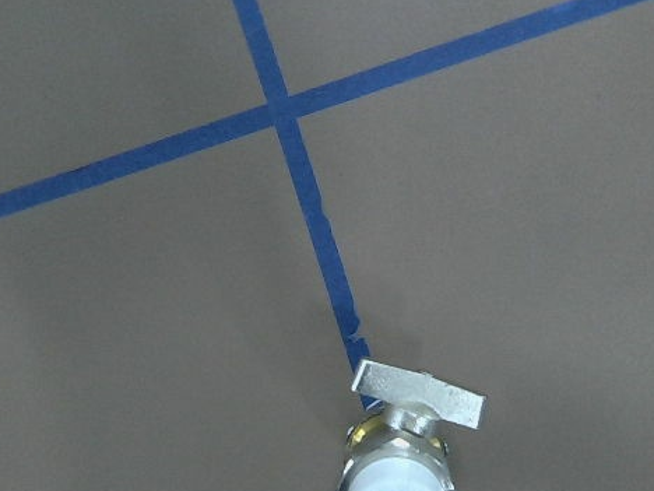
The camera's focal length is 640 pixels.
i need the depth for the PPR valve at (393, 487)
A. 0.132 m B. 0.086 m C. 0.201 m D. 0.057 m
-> C.
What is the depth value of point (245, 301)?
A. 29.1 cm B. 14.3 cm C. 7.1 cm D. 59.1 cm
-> A.
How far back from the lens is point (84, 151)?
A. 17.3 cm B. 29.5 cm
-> B.
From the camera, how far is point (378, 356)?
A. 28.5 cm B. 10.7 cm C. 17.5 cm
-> A.
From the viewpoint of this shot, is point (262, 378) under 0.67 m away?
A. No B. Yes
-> B.
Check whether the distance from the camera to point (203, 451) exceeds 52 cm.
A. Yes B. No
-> B.
